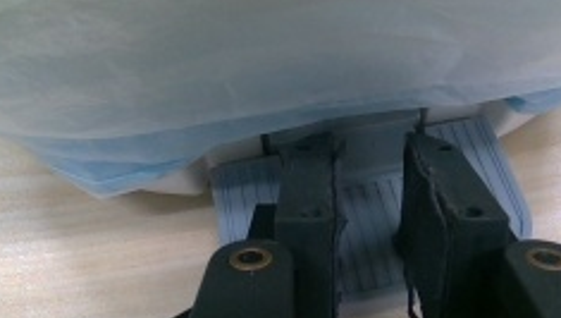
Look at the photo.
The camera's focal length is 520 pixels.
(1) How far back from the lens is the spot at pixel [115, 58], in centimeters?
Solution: 7.6 centimeters
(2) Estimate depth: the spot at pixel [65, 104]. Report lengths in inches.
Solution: 3.3 inches
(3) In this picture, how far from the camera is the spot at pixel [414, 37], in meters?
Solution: 0.080 meters
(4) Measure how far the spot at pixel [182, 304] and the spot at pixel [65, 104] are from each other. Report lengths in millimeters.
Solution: 56 millimeters
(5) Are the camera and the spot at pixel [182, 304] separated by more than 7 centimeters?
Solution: Yes
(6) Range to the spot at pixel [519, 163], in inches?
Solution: 5.2 inches
